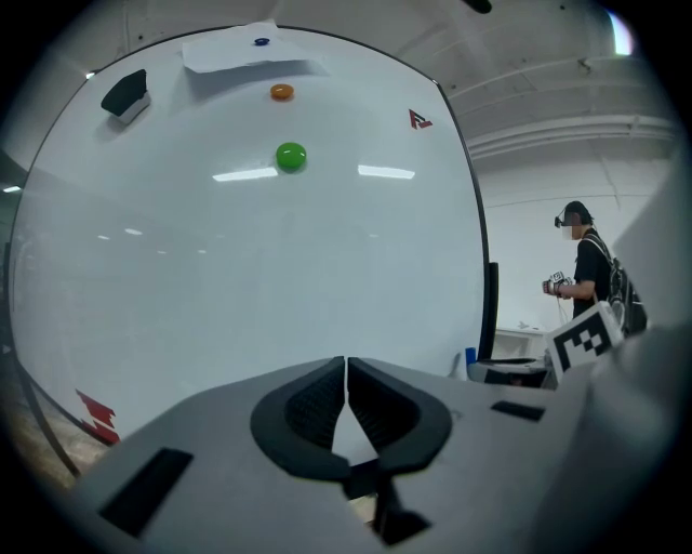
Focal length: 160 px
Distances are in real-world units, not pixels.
Kindly provide the distance between the spot at (238, 269) and the spot at (279, 199).
Measured point to point, the spot at (238, 269) and the spot at (279, 199) are 7.4 cm apart.
How far off is the spot at (279, 304) from whoever took this picture?
From where the picture was taken, the spot at (279, 304) is about 13.7 cm away.
Next, the distance between the spot at (450, 355) and the spot at (331, 276).
From the spot at (450, 355) to the spot at (331, 276) it is 22.2 cm.
Relative to the camera, is the spot at (354, 190) nearer than the spot at (238, 269)? (yes/no)
no
